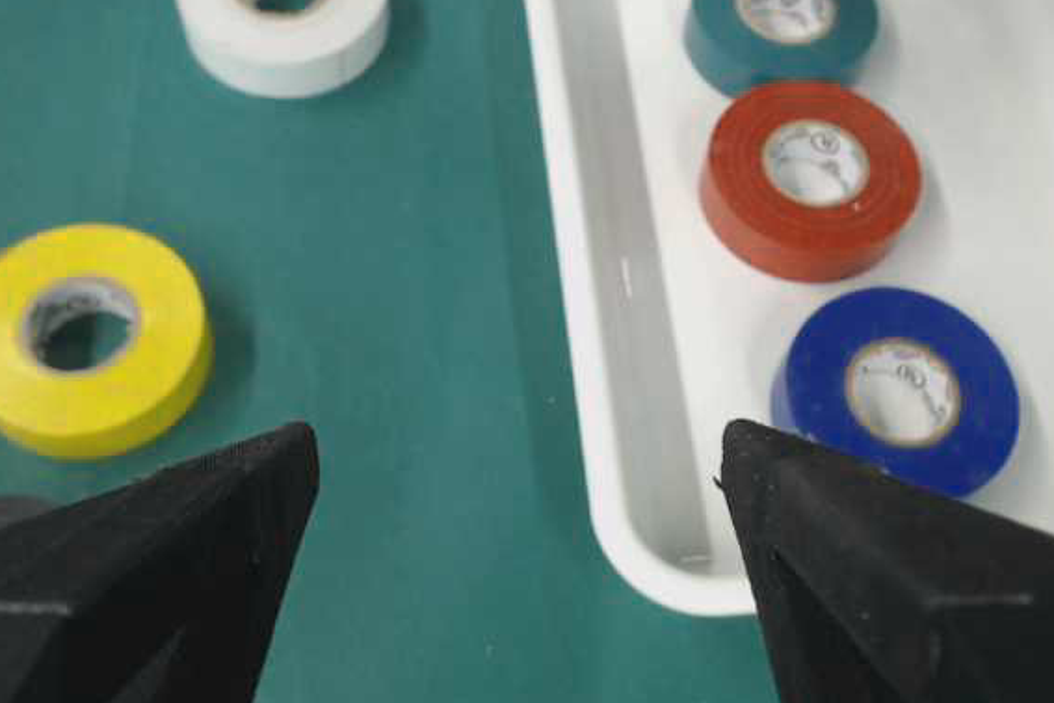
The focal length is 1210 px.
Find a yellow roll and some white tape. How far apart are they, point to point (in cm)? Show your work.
Yellow roll: at (56, 276), depth ≈ 36.1 cm
White tape: at (279, 23), depth ≈ 41.1 cm
Offset in the image plane ≈ 10.8 cm
Depth offset = 41.1 − 36.1 = 5.0 cm
Straight-line distance = √(offset in the image plane² + depth offset²) = √(10.8² + 5.0²) = 11.9 cm
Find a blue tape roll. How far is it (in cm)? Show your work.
Pixel: (896, 341)
Edges: (796, 337), (1017, 430)
Size in pixels = √((1017 − 796)² + (430 − 337)²) = 240 px
Real size ≈ 7.2 cm
Distance = focal length × real size ÷ size in pixels = 1210 × 7.2 ÷ 240 = 36.3 cm
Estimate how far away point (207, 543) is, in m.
0.117
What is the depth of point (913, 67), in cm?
45.0
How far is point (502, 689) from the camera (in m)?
0.337
